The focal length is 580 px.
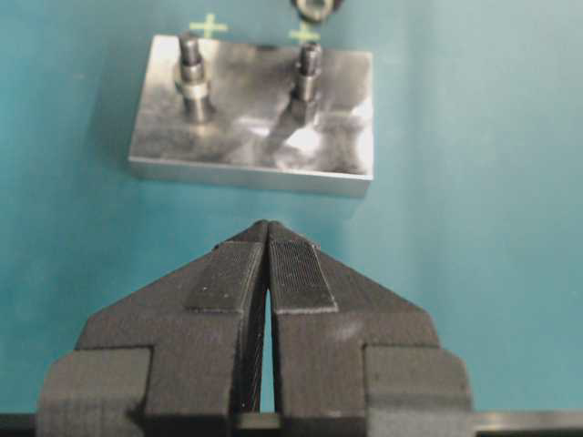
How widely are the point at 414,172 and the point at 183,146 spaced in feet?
0.435

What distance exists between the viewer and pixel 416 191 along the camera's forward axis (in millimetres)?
331

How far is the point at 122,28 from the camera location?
0.376 m

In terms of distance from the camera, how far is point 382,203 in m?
0.327

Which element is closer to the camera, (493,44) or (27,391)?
(27,391)

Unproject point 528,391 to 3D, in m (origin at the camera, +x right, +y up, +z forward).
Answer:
(0.122, -0.087, 0.283)

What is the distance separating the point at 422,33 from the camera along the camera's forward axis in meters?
0.385

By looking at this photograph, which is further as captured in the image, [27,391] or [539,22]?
[539,22]

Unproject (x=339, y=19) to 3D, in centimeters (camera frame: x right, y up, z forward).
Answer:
(3.9, 13.1, 38.7)

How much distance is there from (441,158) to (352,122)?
0.059 meters

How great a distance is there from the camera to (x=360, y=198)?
1.074 feet

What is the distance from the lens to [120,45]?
1.215ft

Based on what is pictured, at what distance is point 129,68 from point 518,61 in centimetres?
25.1

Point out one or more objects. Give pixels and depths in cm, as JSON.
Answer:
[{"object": "plate", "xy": [250, 168], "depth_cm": 31.0}]

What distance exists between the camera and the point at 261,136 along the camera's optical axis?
1.047ft

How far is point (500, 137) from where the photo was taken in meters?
0.350

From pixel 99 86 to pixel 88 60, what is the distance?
0.073 ft
